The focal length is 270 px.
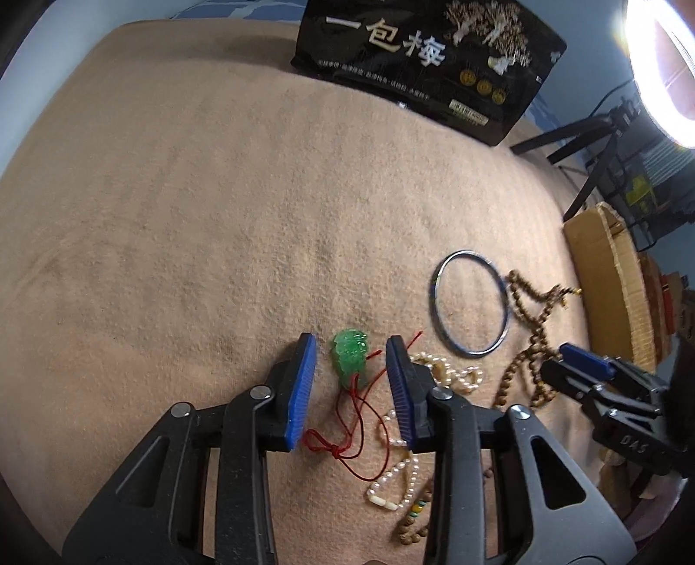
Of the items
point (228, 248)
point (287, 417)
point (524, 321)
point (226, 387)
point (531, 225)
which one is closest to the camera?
point (287, 417)

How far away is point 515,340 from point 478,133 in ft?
0.686

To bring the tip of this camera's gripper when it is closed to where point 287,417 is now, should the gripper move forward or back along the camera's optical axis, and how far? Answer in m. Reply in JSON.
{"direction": "back", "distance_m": 0.059}

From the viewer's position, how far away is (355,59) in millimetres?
183

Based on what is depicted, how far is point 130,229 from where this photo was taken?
110 mm

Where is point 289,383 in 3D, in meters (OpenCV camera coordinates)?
(-0.020, 0.038, 0.085)

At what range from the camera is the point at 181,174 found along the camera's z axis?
0.129 meters

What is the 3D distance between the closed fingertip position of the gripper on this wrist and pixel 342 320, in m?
0.012

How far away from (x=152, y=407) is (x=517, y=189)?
34.3 cm

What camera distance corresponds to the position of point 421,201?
17.7 centimetres

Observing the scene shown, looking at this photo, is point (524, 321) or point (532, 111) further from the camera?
point (532, 111)

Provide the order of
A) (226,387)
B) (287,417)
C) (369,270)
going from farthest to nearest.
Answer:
(369,270) → (226,387) → (287,417)

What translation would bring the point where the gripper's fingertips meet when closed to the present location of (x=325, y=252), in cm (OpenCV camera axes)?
(-1.2, -4.6, 1.2)

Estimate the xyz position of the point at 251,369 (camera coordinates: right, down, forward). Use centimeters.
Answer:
(-4.4, 4.4, 11.2)

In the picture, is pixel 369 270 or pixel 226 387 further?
pixel 369 270

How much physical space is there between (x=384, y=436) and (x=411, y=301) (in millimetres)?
76

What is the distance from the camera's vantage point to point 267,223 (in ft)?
0.451

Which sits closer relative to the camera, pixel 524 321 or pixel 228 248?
pixel 228 248

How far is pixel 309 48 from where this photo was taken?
17.1cm

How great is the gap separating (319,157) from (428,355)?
13.9cm

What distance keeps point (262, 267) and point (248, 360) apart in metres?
0.046

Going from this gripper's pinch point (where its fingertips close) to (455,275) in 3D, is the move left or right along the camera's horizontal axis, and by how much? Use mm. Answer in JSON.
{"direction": "right", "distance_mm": 70}

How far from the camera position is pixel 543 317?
160 mm

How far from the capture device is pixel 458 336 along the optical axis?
15.1cm

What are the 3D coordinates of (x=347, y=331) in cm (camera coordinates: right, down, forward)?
(0.0, 2.9, 13.2)

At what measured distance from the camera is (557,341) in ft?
0.599

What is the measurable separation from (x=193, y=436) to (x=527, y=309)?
0.226 meters
